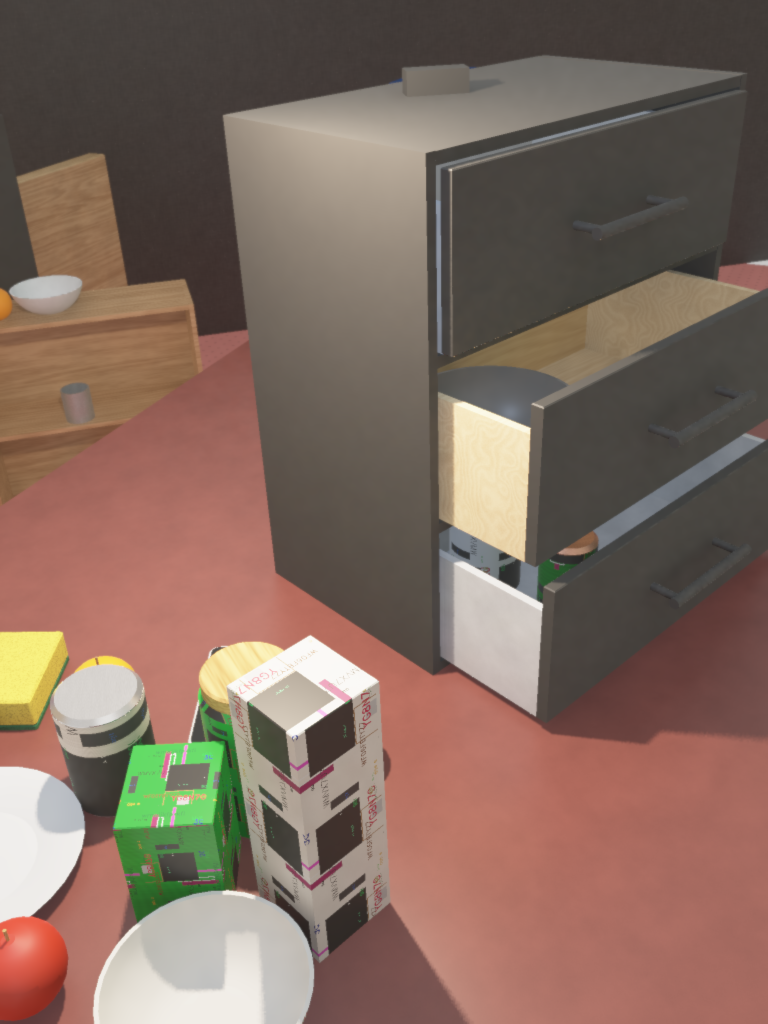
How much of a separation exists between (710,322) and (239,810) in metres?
0.578

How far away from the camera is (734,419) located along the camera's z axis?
97.9 cm

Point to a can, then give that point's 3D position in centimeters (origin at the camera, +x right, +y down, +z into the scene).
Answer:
(100, 732), at (-22.3, 17.3, 77.9)

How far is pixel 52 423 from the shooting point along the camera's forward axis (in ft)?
7.581

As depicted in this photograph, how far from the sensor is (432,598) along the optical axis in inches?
36.27

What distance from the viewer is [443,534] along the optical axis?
43.80 inches

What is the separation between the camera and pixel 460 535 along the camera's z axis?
1014 millimetres

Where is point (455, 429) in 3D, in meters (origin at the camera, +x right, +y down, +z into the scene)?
(0.060, -0.069, 0.831)

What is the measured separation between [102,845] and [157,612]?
0.312m

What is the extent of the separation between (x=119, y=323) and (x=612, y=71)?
5.348 feet

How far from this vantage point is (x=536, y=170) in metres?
0.785

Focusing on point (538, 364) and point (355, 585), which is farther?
point (538, 364)

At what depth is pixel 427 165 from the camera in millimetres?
719

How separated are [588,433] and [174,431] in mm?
799

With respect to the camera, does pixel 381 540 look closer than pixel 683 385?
No

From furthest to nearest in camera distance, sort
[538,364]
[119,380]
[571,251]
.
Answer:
[119,380], [538,364], [571,251]

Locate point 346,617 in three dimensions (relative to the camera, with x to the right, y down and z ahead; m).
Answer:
(-0.040, 0.112, 1.050)

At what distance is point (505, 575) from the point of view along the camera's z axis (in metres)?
1.030
